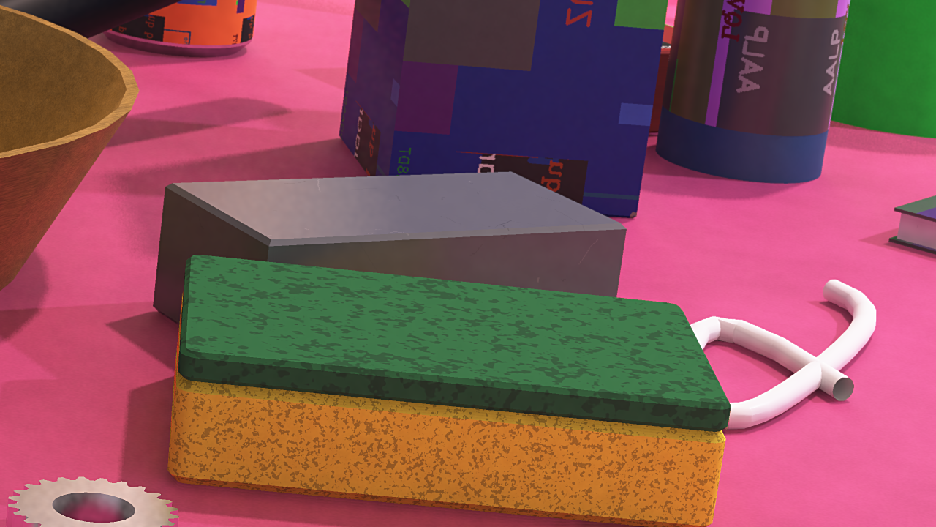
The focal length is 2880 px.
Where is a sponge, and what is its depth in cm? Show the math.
Pixel: (444, 394)
Endpoints: (174, 367), (727, 422)
Size in the image = √((727 - 174)² + (422 - 367)²) = 556 px
Real size ≈ 10.9 cm
Distance from the camera = focal length · real size / size in the image = 2880 · 10.9 / 556 = 56.5 cm
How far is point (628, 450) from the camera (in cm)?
56.8
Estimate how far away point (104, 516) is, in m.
0.535
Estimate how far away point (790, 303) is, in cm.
75.1
